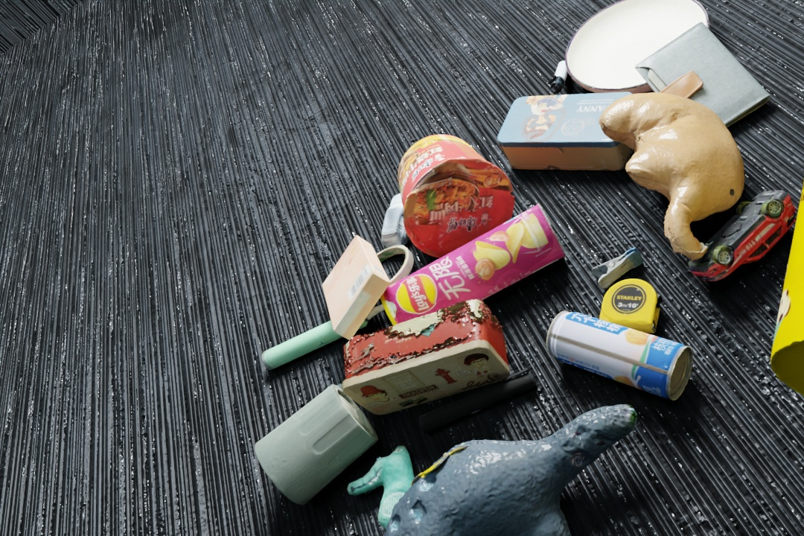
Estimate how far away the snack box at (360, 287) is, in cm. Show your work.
Endpoints: (376, 254), (330, 322)
Real span ≈ 10.0 cm
Span in the image = √((376 − 330)² + (322 − 254)²) = 82 px
Focal length ≈ 680 px
Distance from the camera = focal length × real span / span in the image = 680 × 10.0 / 82 = 82.9 cm
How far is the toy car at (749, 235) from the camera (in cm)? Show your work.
Endpoints: (787, 193), (704, 279)
Real span ≈ 12.1 cm
Span in the image = √((787 − 704)² + (279 − 193)²) = 120 px
Distance from the camera = focal length × real span / span in the image = 680 × 12.1 / 120 = 68.6 cm
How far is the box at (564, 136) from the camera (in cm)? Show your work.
Endpoints: (501, 148), (630, 148)
Real span ≈ 16.4 cm
Span in the image = 630 − 501 = 129 px
Distance from the camera = focal length × real span / span in the image = 680 × 16.4 / 129 = 86.4 cm
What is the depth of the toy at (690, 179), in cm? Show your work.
Endpoints: (613, 102), (704, 255)
Real span ≈ 18.8 cm
Span in the image = √((704 − 613)² + (255 − 102)²) = 178 px
Distance from the camera = focal length × real span / span in the image = 680 × 18.8 / 178 = 71.8 cm
